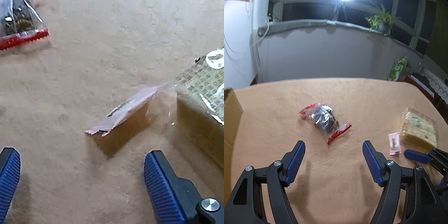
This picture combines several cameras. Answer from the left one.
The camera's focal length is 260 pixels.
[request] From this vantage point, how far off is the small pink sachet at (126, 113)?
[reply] 14 centimeters.
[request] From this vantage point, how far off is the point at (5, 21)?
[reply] 19 centimeters.
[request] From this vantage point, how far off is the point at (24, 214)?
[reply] 11 centimeters.
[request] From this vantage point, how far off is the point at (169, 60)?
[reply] 18 centimeters.
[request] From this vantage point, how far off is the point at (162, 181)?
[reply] 9 centimeters.
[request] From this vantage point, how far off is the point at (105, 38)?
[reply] 19 centimeters.
